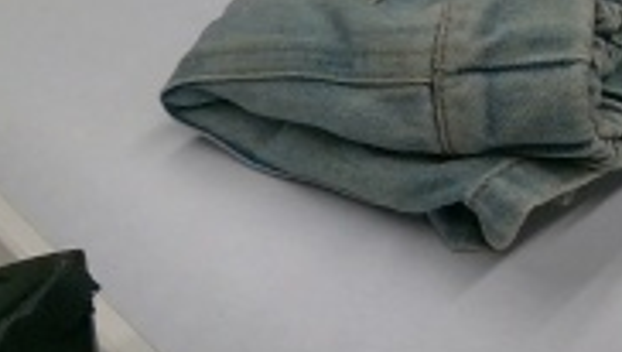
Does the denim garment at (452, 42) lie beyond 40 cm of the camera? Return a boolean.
false

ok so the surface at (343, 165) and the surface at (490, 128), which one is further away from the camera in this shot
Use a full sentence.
When the surface at (343, 165) and the surface at (490, 128) are compared by camera distance, the farther is the surface at (343, 165).

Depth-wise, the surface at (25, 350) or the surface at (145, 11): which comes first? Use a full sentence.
In the comparison between the surface at (25, 350) and the surface at (145, 11), the closer to the camera is the surface at (25, 350).

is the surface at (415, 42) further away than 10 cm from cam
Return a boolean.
true

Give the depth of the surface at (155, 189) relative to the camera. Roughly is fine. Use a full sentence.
From the viewpoint of this photo, the surface at (155, 189) is 29 cm away.

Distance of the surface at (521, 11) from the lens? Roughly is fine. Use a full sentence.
From where the picture was taken, the surface at (521, 11) is about 22 cm away.

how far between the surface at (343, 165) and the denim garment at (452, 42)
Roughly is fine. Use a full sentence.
distance from the surface at (343, 165) to the denim garment at (452, 42) is roughly 6 cm

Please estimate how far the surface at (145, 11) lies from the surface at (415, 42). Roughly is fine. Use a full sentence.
The 3D distance between the surface at (145, 11) and the surface at (415, 42) comes to 20 cm.

